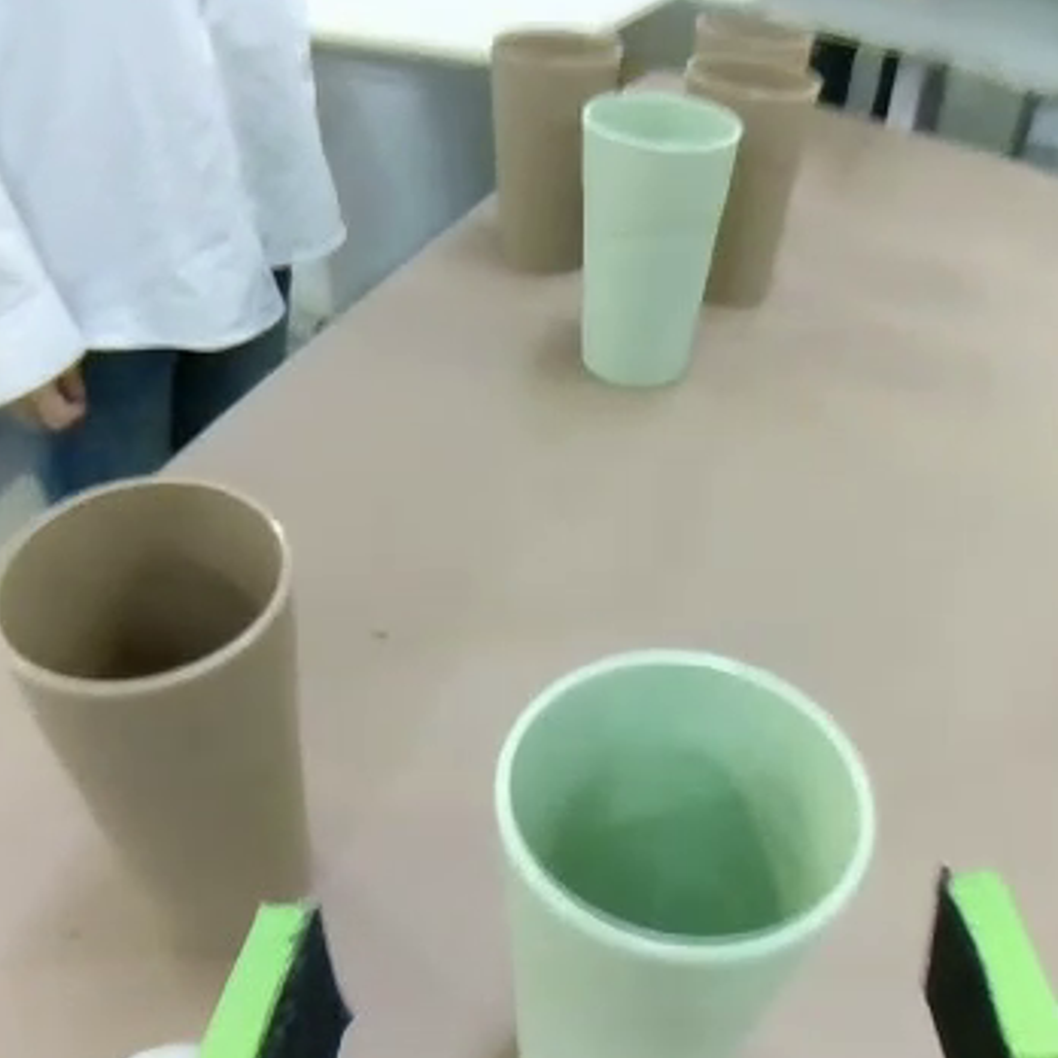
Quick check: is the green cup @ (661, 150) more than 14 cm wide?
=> No
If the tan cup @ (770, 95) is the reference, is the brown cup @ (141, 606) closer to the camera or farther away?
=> Closer
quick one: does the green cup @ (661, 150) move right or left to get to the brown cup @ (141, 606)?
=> Left
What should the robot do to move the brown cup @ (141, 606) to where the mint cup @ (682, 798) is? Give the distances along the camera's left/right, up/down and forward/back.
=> Right 16.9 cm, down 5.4 cm and back 3.6 cm
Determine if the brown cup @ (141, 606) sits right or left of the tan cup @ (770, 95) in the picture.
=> Left
